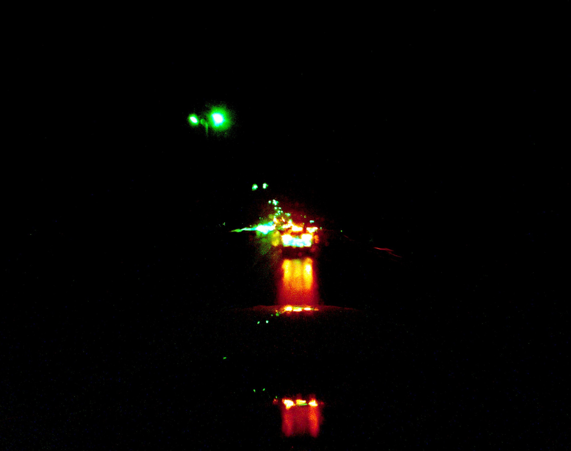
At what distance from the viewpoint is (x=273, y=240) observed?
3035 inches

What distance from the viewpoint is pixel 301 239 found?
1159 centimetres

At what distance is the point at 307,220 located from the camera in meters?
74.1

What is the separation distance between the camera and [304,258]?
11.5 metres

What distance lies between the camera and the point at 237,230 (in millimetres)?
26205

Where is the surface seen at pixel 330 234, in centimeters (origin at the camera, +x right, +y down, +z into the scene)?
(600, 145, 3095)

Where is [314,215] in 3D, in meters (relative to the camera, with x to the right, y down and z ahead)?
(8.57, -2.98, 73.90)

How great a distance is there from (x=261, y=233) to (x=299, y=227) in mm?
29325

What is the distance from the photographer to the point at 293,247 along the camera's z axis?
11575 millimetres

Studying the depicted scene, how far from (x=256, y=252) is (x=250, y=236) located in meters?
18.6

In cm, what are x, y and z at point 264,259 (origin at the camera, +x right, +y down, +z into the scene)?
(-115, 158, 968)

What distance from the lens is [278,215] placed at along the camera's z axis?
7738 centimetres

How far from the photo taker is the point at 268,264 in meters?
8.47

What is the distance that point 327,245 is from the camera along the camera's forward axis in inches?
639
